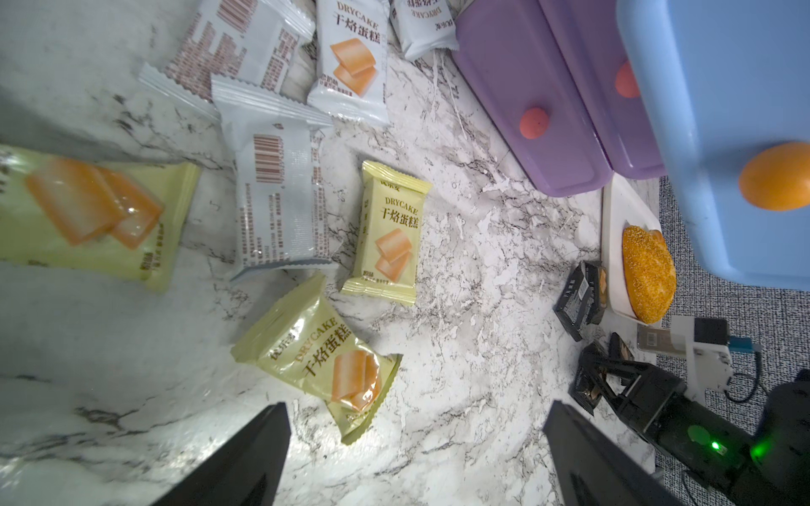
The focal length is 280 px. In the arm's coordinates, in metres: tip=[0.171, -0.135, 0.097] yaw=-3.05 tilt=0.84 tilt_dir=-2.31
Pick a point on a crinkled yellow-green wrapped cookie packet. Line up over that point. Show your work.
Crinkled yellow-green wrapped cookie packet: at (319, 363)
Going straight down, the gripper lands at: (332, 367)
Gap right in the picture ≈ -0.007 m
Gap up in the picture ≈ 0.003 m
Picture right, in the arm's axes = (cos(yaw), sin(yaw)) = (cos(-3.05), sin(-3.05)) = (-0.996, -0.091)
Picture up, in the arm's axes = (-sin(yaw), cos(yaw)) = (0.091, -0.996)
Move = gap right · picture right + gap up · picture up = -0.007 · (-0.996, -0.091) + 0.003 · (0.091, -0.996) = (0.007, -0.002) m
Goal = tip + move = (0.171, -0.135) + (0.007, -0.002) = (0.178, -0.137) m
Length of the move = √(0.007² + (-0.002)²) = 0.007 m
Lined up already (within 0.02 m)? 0.007 < 0.02, so yes
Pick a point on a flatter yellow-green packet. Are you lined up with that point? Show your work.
Flatter yellow-green packet: at (388, 232)
Going straight down, the gripper lands at: (332, 367)
Gap right in the picture ≈ 0.040 m
Gap up in the picture ≈ 0.071 m
Picture right, in the arm's axes = (cos(yaw), sin(yaw)) = (cos(-3.05), sin(-3.05)) = (-0.996, -0.091)
Picture up, in the arm's axes = (-sin(yaw), cos(yaw)) = (0.091, -0.996)
Move = gap right · picture right + gap up · picture up = 0.040 · (-0.996, -0.091) + 0.071 · (0.091, -0.996) = (-0.033, -0.074) m
Goal = tip + move = (0.171, -0.135) + (-0.033, -0.074) = (0.138, -0.209) m
Length of the move = √((-0.033)² + (-0.074)²) = 0.081 m
Lined up (within 0.02 m)? 0.081 ≥ 0.02, so no
